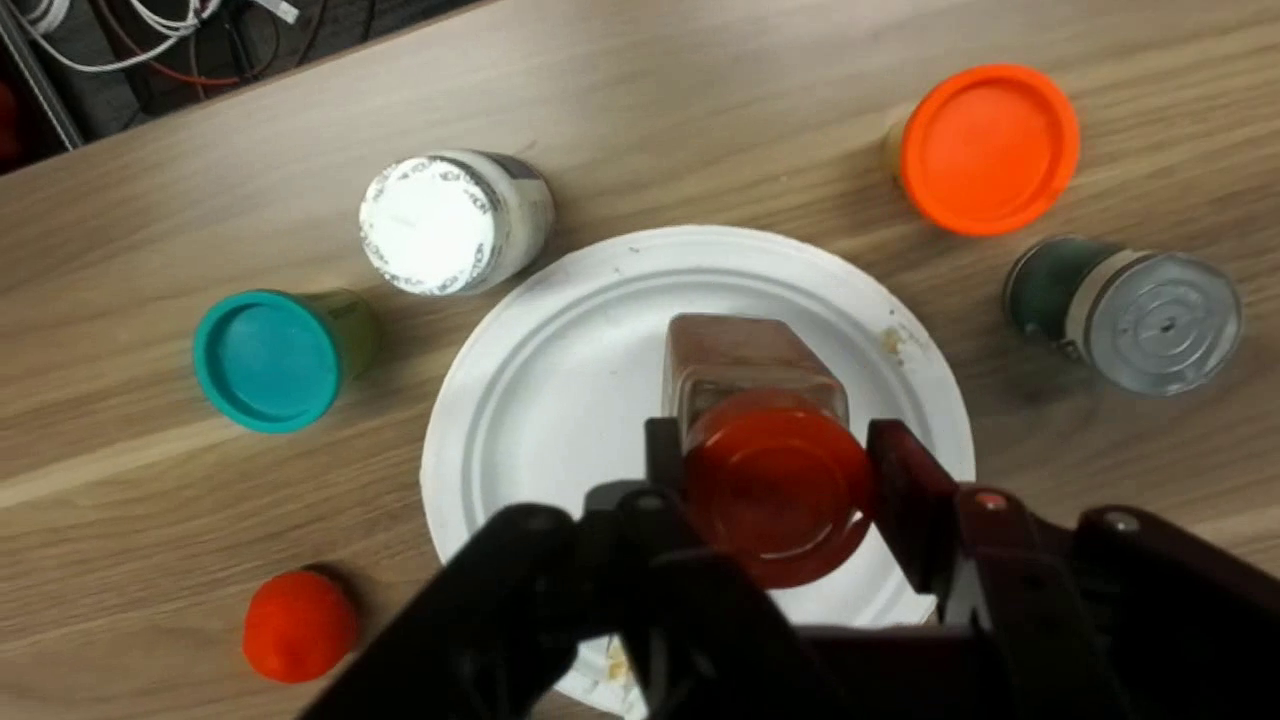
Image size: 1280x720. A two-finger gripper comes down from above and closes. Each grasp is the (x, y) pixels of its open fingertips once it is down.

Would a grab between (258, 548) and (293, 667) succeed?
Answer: Yes

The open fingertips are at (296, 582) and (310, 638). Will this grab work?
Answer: No

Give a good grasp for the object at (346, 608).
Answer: [[247, 563], [369, 654]]

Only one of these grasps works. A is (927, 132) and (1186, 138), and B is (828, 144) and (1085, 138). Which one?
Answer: B

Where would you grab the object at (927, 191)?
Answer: [[952, 258], [957, 42]]

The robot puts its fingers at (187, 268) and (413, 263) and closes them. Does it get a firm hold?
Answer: No

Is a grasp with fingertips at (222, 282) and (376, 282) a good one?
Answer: Yes

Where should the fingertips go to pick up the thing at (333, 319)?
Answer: [[261, 257], [354, 427]]

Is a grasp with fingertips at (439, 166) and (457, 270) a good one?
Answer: No

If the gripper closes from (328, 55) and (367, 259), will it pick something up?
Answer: No

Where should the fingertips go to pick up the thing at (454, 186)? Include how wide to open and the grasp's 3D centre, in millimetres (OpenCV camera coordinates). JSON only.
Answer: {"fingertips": [[442, 118], [487, 313]], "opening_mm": 63, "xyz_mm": [-58, -47, 236]}

